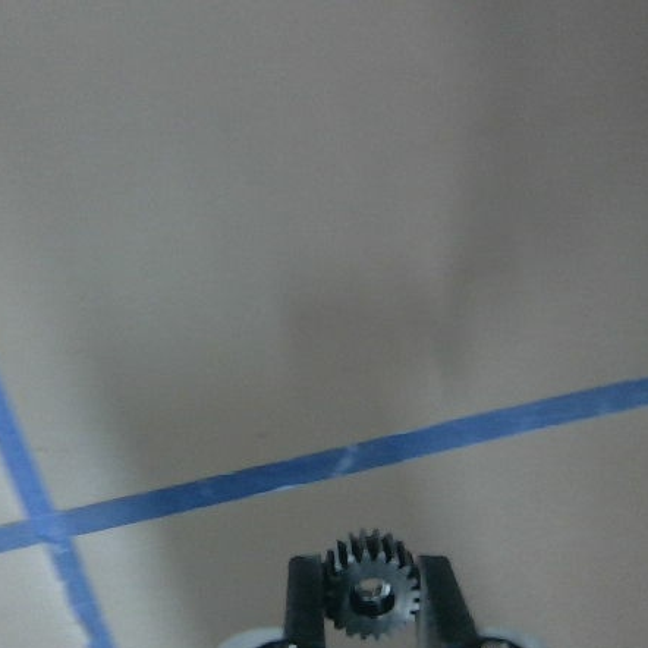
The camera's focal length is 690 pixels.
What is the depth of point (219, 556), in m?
0.233
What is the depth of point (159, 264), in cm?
20.4
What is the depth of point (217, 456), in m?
0.223
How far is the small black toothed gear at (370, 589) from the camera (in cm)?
15.4
